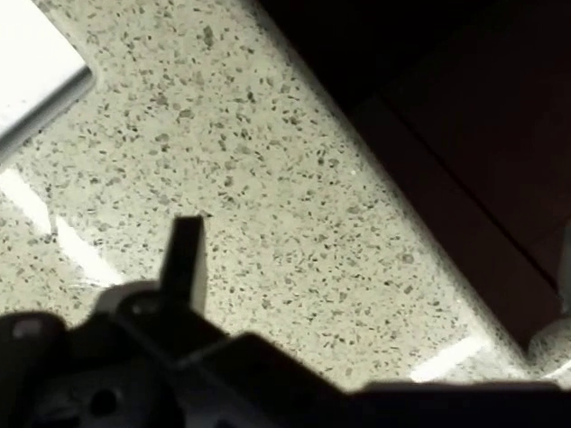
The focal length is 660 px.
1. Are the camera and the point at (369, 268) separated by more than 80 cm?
no
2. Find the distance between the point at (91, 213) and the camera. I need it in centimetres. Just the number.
38.8
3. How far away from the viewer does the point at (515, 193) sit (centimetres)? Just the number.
68.0
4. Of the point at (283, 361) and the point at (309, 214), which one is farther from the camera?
point at (309, 214)
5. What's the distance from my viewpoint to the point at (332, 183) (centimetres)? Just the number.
39.6
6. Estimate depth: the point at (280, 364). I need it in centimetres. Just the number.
9.3
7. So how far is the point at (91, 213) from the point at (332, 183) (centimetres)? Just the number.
14.4
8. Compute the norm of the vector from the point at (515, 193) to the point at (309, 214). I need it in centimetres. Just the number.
35.4
